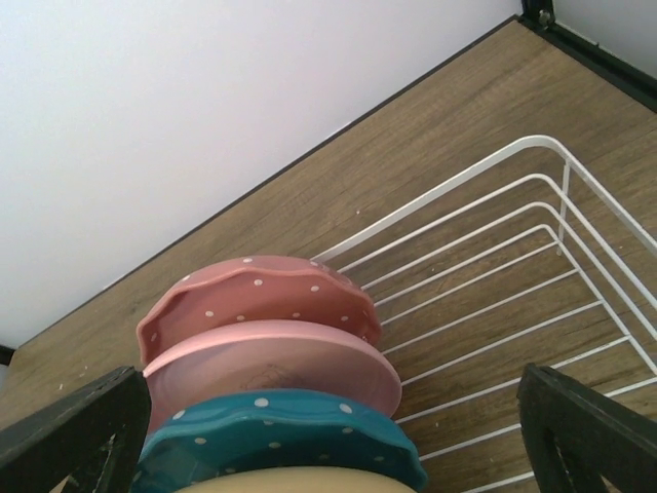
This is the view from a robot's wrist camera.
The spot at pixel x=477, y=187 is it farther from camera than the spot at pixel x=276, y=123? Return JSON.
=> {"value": false}
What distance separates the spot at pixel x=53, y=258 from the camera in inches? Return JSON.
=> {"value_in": 28.3}
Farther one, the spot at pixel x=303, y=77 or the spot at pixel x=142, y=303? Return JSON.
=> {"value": "spot at pixel x=142, y=303"}
